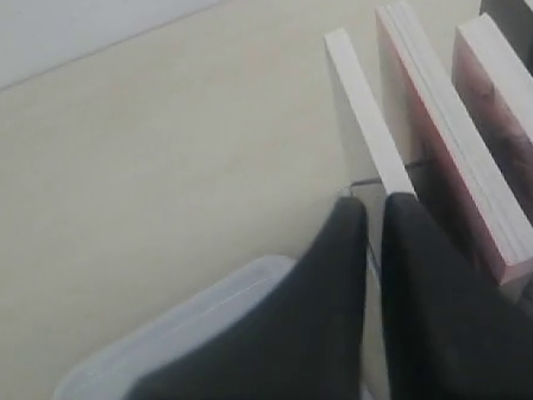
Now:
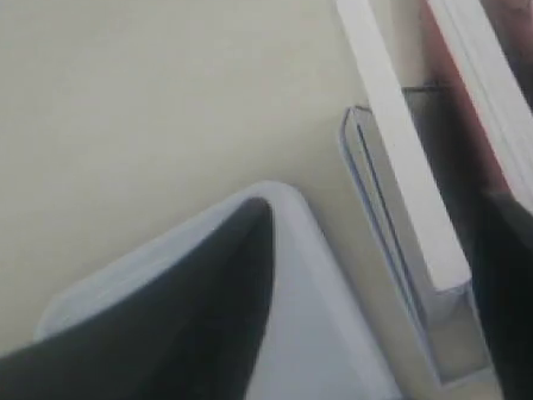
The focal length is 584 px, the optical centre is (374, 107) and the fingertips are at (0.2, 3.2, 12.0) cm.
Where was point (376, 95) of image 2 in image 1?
[380, 160]
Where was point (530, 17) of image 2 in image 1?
[494, 100]
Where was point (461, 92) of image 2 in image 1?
[445, 156]
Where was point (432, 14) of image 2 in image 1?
[420, 99]
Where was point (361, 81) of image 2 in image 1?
[366, 150]
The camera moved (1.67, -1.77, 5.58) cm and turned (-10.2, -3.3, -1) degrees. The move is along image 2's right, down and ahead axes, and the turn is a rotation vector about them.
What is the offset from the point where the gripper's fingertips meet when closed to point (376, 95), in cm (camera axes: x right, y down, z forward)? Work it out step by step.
Match in image 1: (380, 160)
Lens distortion: small
With the camera's turn undone = (380, 160) rotated by (10.2, 3.3, 1) degrees = (414, 56)
Shift in y = 56 - 95 = -39 px
Pixels from centre = 56 - 107 = -51 px
Depth = (focal length × move down - pixels from centre × move ahead) / shift = (584 × (-1.77) - (-51) × 5.58) / (-39) = (-1033.68 - (-284.58)) / (-39) = -749.1 / (-39) = 19.2 cm
Right of the camera = (x - centre x) × depth / focal length = (376 - 374) × 19.2 / 584 = 0.1 cm
Down from the camera = (y - centre y) × depth / focal length = (95 - 107) × 19.2 / 584 = -0.4 cm
From the fingertips = (right, down, depth) - fingertips = (0.1, -0.4, 19.2) - (0.2, 3.2, 12.0) = (-0.1, -3.6, 7.2) cm
Would the fingertips close on that exact spot? no
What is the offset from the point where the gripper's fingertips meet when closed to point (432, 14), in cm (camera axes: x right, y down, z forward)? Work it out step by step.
Match in image 1: (420, 99)
Lens distortion: small
With the camera's turn undone = (420, 99) rotated by (10.2, 3.3, 1) degrees = (456, -6)
Shift in x = 456 - 432 = 24 px
Pixels from centre = 456 - 374 = 82 px
Depth = (focal length × move right - pixels from centre × move ahead) / shift = (584 × 1.67 - 82 × 5.58) / 24 = (975.28 - 457.56) / 24 = 517.72 / 24 = 21.6 cm
Right of the camera = (x - centre x) × depth / focal length = (432 - 374) × 21.6 / 584 = 2.1 cm
Down from the camera = (y - centre y) × depth / focal length = (14 - 107) × 21.6 / 584 = -3.4 cm
From the fingertips = (right, down, depth) - fingertips = (2.1, -3.4, 21.6) - (0.2, 3.2, 12.0) = (1.9, -6.6, 9.6) cm
Would the fingertips close on that exact spot? no
